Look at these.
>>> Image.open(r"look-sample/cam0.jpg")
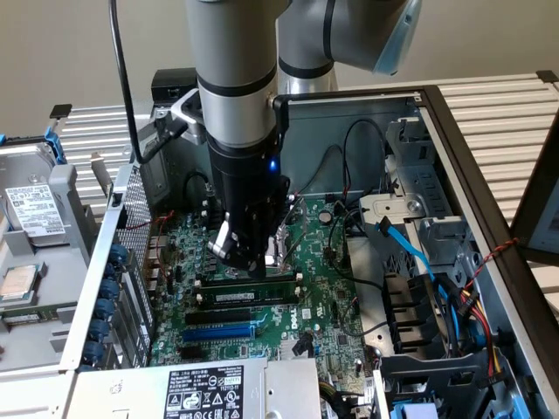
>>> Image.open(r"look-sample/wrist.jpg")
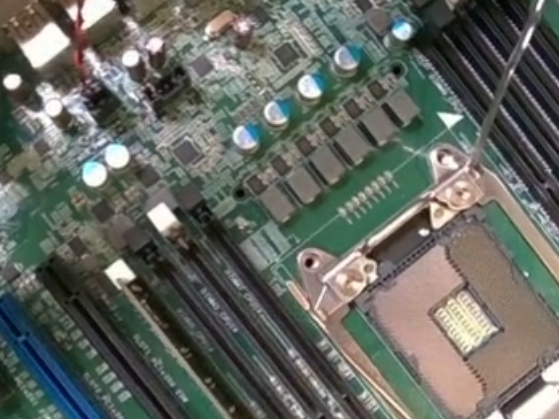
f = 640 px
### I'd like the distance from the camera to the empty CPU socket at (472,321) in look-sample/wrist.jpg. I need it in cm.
21.2

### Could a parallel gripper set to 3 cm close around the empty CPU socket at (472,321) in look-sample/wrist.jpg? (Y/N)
N

